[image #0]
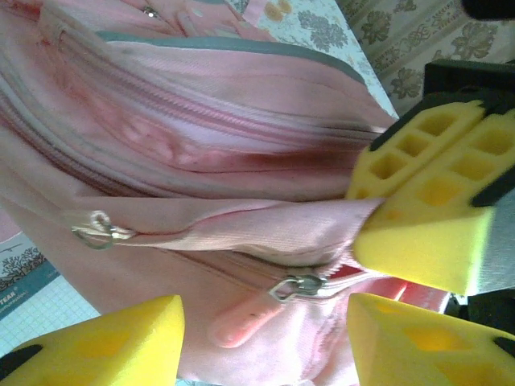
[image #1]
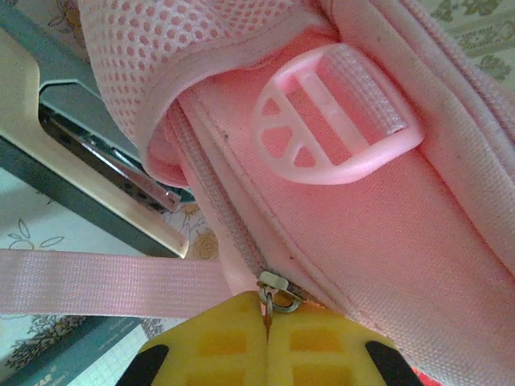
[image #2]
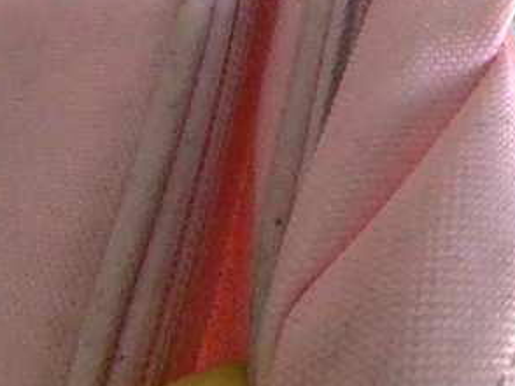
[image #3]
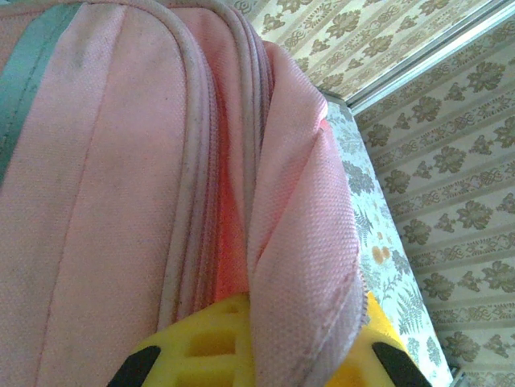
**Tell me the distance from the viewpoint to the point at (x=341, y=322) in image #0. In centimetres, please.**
The point at (x=341, y=322) in image #0 lies at roughly 12.4 centimetres from the camera.

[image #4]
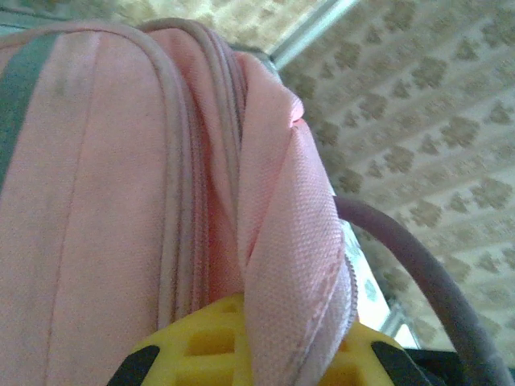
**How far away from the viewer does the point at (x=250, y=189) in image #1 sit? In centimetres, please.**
In camera coordinates, the point at (x=250, y=189) in image #1 has a depth of 8.8 centimetres.

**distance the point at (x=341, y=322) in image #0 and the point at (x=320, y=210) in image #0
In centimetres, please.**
The point at (x=320, y=210) in image #0 lies at a distance from the point at (x=341, y=322) in image #0 of about 5.4 centimetres.

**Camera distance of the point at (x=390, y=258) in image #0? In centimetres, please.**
The point at (x=390, y=258) in image #0 has a depth from the camera of 9.8 centimetres.

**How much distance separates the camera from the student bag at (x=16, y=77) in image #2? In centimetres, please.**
The student bag at (x=16, y=77) in image #2 sits 10.2 centimetres from the camera.

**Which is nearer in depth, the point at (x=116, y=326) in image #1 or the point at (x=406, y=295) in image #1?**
Of the point at (x=116, y=326) in image #1 and the point at (x=406, y=295) in image #1, the camera is closer to the point at (x=406, y=295) in image #1.

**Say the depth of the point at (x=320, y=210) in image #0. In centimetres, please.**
The point at (x=320, y=210) in image #0 appears at a camera distance of 9.8 centimetres.

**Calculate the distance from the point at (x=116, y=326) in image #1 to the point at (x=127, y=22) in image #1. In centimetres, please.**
The estimated distance from the point at (x=127, y=22) in image #1 to the point at (x=116, y=326) in image #1 is 15.9 centimetres.

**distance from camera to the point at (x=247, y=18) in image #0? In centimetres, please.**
The scene depth at the point at (x=247, y=18) in image #0 is 48.8 centimetres.

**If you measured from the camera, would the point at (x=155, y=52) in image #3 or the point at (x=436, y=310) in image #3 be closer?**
Weighing the point at (x=155, y=52) in image #3 against the point at (x=436, y=310) in image #3 for camera distance, the nearer is the point at (x=155, y=52) in image #3.

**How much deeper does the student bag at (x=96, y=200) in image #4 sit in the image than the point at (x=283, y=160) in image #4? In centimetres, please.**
The difference in camera distance, the student bag at (x=96, y=200) in image #4 minus the point at (x=283, y=160) in image #4, is 2.5 centimetres.

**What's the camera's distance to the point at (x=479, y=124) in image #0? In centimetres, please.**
From the lens, the point at (x=479, y=124) in image #0 is about 10.0 centimetres away.

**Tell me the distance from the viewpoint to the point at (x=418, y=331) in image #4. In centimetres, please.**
The scene depth at the point at (x=418, y=331) in image #4 is 79.4 centimetres.

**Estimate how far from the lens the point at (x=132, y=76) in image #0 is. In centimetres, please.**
The point at (x=132, y=76) in image #0 is at a depth of 13.0 centimetres.

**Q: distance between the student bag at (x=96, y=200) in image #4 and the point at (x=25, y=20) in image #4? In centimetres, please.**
As the crow flies, the student bag at (x=96, y=200) in image #4 to the point at (x=25, y=20) in image #4 is 48.5 centimetres.

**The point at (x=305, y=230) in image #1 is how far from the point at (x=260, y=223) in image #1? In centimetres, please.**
The 3D distance between the point at (x=260, y=223) in image #1 and the point at (x=305, y=230) in image #1 comes to 1.2 centimetres.

